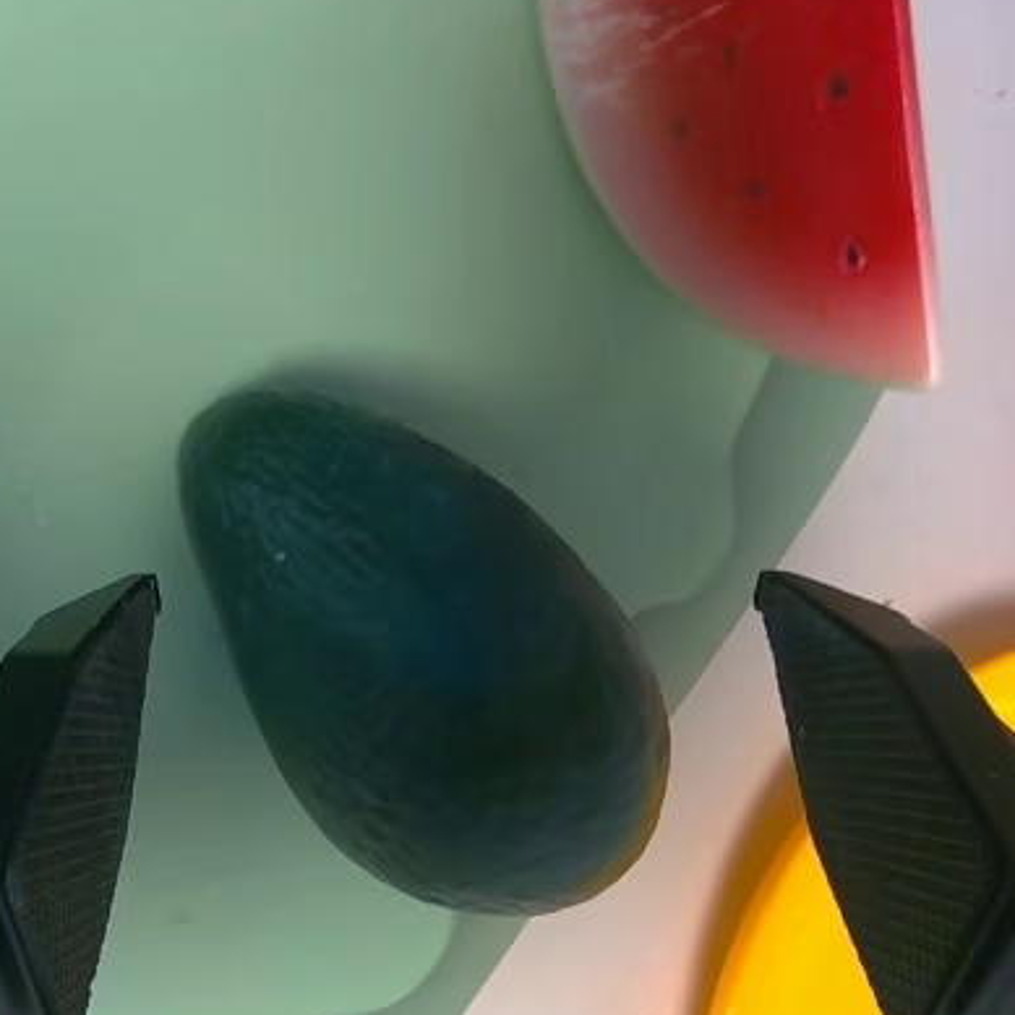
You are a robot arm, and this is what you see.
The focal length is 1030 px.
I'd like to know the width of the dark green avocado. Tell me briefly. Around 6 centimeters, I'd say.
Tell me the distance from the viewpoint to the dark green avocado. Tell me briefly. Roughly 15 centimeters.
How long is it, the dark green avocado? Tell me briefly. 9 centimeters or so.
